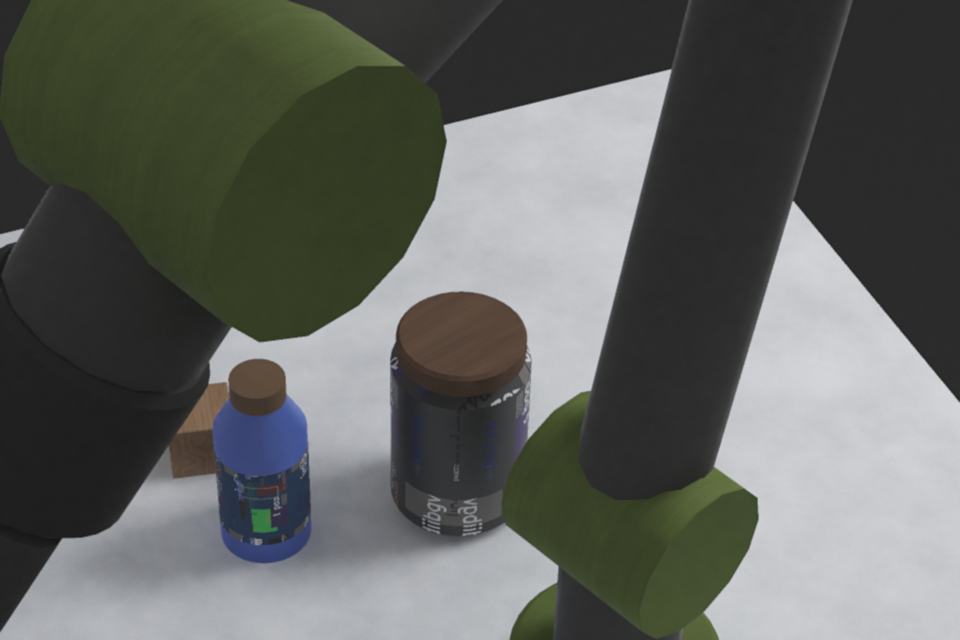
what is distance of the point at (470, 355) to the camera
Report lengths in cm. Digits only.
117.5
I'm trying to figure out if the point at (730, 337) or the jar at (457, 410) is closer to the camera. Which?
point at (730, 337)
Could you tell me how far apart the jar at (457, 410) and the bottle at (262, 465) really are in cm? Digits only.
10.6
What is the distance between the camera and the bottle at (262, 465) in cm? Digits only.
117.7
